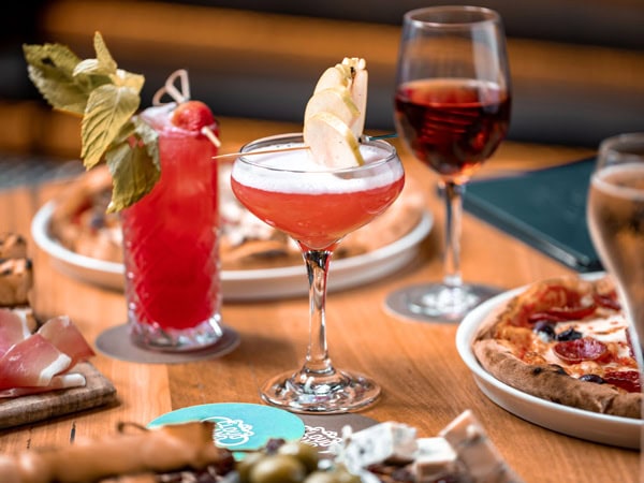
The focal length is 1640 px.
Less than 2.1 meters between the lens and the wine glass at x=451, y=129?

Yes.

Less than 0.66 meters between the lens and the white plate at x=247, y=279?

No.

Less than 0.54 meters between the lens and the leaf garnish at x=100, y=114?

No.

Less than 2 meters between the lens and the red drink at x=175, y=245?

Yes.

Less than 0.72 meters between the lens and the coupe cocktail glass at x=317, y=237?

No.

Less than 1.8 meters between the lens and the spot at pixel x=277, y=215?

Yes.

